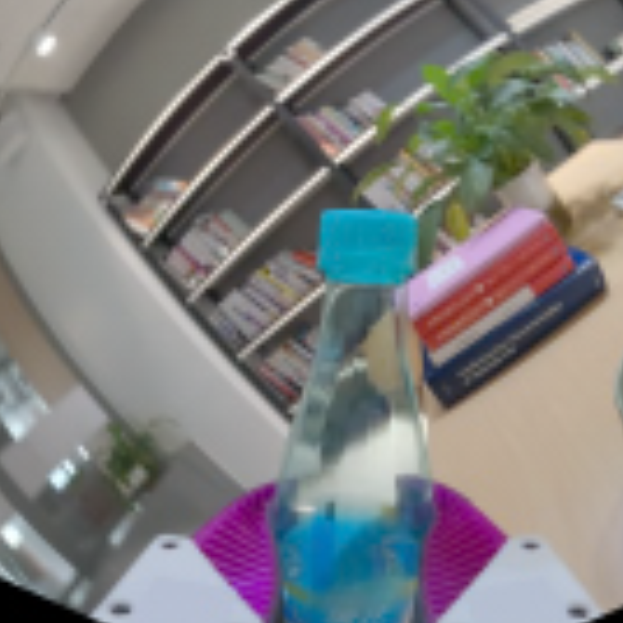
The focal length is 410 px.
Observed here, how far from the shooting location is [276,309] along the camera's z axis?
2177mm

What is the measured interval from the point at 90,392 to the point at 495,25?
3098 mm

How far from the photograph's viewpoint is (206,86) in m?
1.834

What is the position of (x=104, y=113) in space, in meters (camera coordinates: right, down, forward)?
(-1.396, -1.299, 2.192)

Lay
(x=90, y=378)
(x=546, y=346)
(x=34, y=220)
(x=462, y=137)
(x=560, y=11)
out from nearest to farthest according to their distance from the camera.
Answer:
(x=546, y=346) < (x=462, y=137) < (x=560, y=11) < (x=34, y=220) < (x=90, y=378)

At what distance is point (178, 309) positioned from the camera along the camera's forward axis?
2153 millimetres

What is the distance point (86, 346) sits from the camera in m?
2.320

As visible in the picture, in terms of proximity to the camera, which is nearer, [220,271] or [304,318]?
[220,271]

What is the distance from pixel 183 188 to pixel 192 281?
20.30 inches

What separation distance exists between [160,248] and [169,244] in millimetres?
82

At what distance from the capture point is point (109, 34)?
2.009m

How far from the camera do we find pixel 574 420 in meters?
0.290

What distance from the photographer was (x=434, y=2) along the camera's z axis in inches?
62.44

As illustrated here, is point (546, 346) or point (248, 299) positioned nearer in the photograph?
point (546, 346)

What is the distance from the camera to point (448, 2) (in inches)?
61.30

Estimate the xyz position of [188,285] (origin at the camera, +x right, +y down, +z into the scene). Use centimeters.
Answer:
(-69.6, -14.5, 221.7)

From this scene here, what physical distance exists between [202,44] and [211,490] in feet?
8.647

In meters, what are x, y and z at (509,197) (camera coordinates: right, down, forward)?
(0.327, -0.194, 0.605)

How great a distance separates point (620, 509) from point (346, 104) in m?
2.064

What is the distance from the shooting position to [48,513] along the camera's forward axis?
1.638 meters

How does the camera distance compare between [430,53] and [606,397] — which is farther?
[430,53]

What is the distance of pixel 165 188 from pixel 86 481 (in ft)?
5.716

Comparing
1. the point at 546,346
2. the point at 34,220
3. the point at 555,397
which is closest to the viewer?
the point at 555,397
